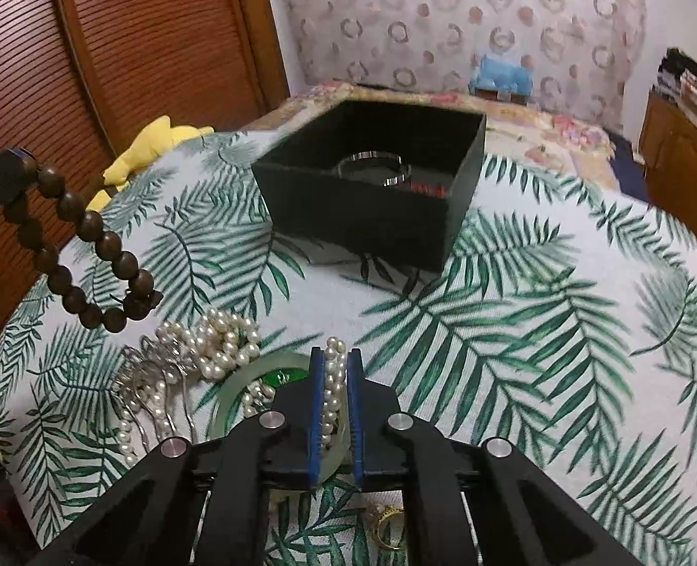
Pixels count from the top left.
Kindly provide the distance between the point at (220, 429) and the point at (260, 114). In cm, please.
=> 142.2 cm
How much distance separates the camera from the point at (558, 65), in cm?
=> 120.0 cm
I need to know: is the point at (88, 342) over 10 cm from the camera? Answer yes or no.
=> yes
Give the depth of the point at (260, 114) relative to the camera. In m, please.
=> 1.244 m
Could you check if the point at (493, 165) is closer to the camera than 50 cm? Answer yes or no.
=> yes
